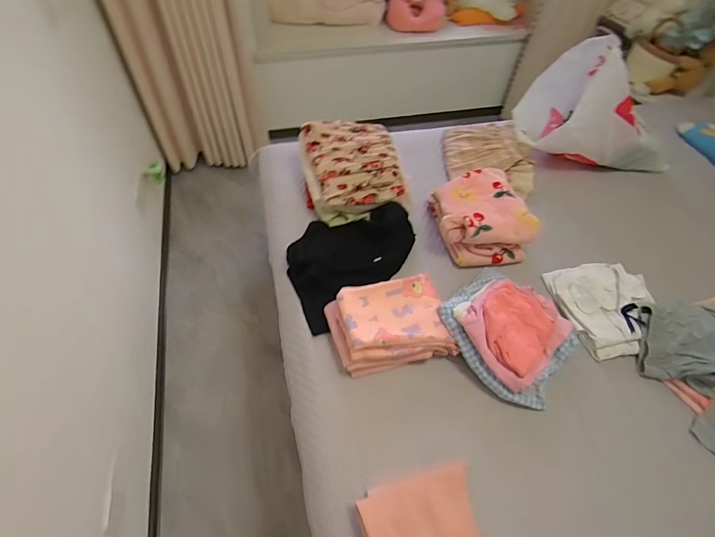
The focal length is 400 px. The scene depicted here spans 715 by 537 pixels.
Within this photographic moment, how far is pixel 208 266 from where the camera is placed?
171.0 centimetres

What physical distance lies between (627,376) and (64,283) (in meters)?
1.476

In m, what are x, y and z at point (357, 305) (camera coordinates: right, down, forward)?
(0.001, 0.083, 0.891)

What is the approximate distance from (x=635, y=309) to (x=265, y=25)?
1817mm

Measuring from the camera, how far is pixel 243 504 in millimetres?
1198

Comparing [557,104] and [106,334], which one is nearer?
[106,334]

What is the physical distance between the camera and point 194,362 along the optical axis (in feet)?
4.663

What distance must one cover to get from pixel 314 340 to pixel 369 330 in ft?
0.522

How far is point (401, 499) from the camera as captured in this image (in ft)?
2.465

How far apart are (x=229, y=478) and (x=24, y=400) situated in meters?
0.601

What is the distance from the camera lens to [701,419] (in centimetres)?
89.8

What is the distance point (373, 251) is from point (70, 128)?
956 mm

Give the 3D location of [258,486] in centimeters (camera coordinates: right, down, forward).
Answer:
(-30.5, 67.2, 122.4)

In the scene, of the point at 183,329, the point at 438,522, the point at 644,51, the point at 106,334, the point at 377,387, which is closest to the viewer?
the point at 438,522

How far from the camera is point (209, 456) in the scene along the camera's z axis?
1262mm

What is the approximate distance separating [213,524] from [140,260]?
90.1 cm

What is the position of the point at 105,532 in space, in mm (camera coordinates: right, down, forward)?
(-567, 593, 893)

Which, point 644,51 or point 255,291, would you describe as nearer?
point 255,291

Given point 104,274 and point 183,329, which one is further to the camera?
point 183,329

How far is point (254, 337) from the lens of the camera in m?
1.475

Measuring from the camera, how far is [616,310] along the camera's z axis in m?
1.005

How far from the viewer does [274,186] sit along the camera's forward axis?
1.263m

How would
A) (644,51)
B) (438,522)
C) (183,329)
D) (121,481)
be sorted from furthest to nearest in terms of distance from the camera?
(644,51) → (183,329) → (121,481) → (438,522)
